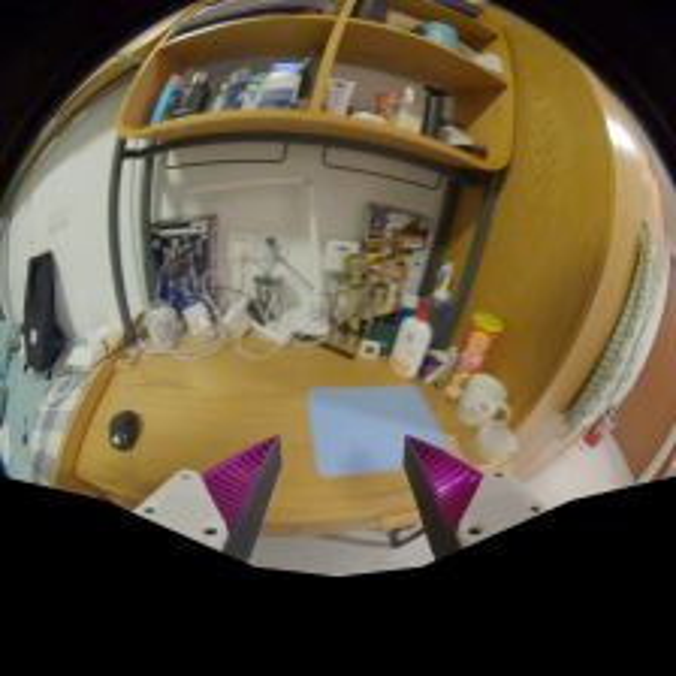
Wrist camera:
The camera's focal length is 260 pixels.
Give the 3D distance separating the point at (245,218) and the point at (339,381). 50.8 cm
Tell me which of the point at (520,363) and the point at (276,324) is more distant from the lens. the point at (276,324)
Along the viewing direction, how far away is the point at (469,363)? 53.1 cm
